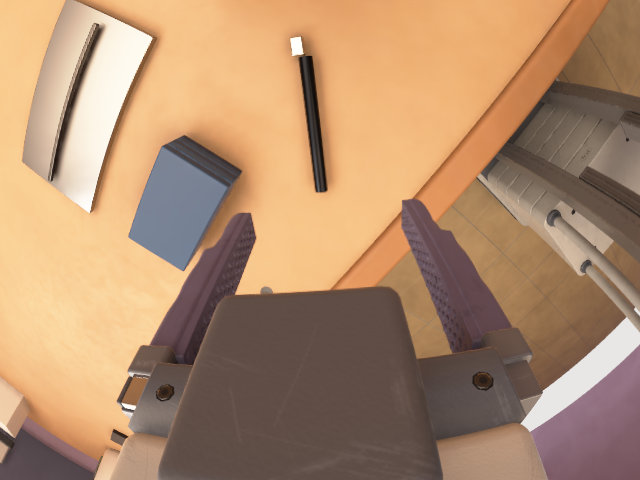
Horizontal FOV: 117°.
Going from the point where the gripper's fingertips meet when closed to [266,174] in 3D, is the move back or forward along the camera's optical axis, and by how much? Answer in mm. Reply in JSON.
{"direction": "forward", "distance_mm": 207}

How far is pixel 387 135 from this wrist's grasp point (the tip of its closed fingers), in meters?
0.225

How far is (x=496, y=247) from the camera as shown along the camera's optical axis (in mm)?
1479

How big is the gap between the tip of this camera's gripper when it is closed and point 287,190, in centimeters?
22.7

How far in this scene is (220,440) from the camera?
0.093 ft

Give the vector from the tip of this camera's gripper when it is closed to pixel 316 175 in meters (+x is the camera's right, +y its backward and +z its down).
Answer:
(-0.008, -0.192, -0.064)

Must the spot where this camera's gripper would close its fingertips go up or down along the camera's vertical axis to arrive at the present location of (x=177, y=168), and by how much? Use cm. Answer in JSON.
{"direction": "up", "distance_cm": 6.7}

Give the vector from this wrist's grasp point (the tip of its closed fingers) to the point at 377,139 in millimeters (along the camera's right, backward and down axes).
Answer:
(64, -183, -107)

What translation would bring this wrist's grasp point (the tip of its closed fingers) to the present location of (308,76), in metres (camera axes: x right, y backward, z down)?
(-0.016, -0.135, -0.164)

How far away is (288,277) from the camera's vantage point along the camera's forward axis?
1.481 ft

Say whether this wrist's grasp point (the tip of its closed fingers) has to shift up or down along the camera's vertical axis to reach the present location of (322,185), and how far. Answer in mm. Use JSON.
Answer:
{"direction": "up", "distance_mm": 53}

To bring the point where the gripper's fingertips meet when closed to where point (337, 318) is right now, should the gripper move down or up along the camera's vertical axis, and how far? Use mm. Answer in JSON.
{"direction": "down", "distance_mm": 23}

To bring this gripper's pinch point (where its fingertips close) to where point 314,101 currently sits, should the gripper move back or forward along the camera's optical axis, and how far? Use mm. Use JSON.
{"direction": "forward", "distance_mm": 149}

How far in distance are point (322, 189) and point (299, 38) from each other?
177mm

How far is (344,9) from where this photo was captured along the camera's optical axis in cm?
27.6

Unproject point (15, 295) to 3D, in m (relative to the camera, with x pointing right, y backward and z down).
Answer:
(-0.776, -0.516, 0.141)

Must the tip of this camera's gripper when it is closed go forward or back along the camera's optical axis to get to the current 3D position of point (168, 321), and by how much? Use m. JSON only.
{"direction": "back", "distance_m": 0.076}

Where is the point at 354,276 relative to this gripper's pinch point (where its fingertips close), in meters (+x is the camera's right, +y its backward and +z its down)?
(0.045, -0.268, 0.063)
